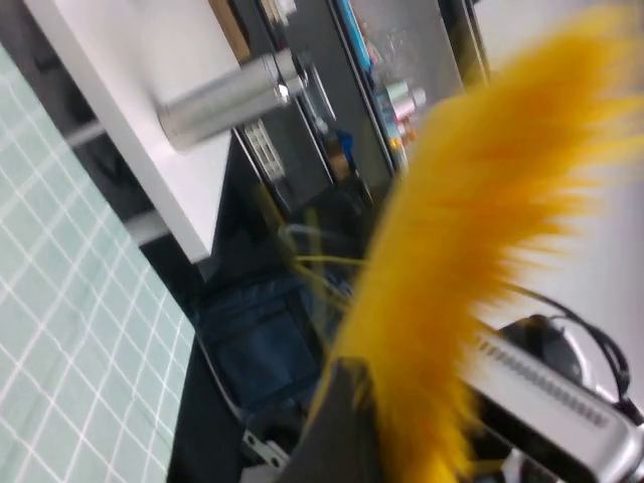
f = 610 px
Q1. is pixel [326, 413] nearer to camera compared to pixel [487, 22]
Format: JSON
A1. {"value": true}

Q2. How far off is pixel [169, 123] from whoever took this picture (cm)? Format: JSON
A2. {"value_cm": 80.6}

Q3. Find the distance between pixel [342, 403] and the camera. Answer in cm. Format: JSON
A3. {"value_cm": 9.4}

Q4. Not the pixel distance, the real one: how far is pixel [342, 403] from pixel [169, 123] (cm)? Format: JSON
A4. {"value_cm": 76.4}

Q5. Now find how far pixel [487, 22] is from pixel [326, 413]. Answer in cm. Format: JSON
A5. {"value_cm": 219.6}

